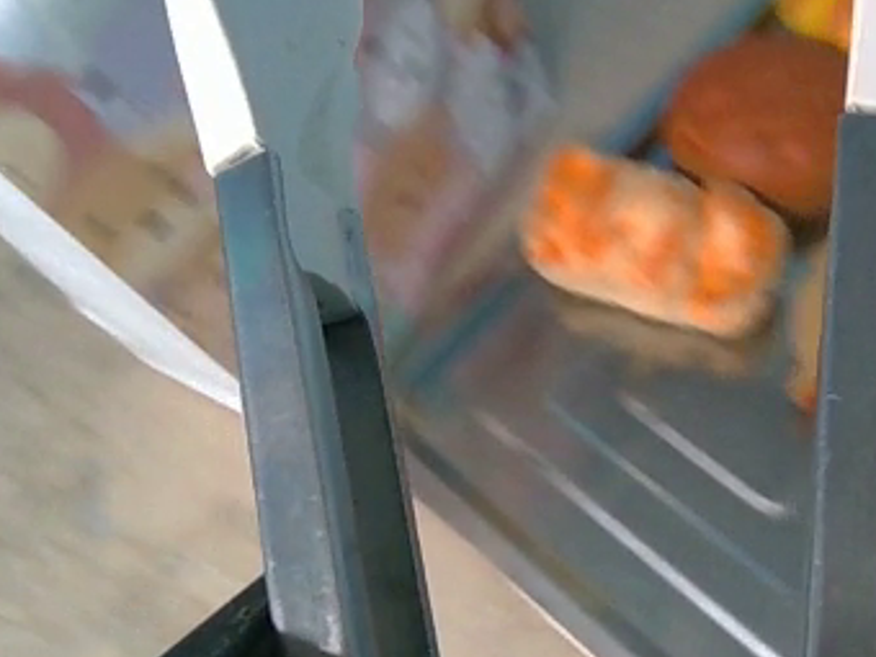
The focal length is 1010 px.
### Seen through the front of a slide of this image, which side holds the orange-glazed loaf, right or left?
right

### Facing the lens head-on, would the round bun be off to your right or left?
left

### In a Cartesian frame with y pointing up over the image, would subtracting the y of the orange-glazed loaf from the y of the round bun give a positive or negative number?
positive

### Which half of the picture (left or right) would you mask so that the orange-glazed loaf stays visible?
left

